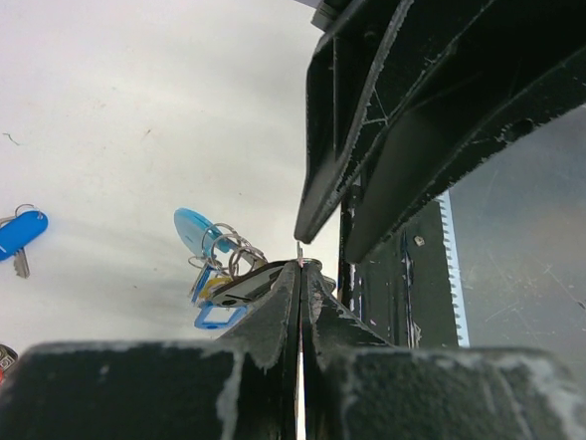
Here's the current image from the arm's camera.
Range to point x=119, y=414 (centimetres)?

3 cm

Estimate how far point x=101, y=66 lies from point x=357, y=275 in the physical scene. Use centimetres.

34 cm

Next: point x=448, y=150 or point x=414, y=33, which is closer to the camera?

Point x=414, y=33

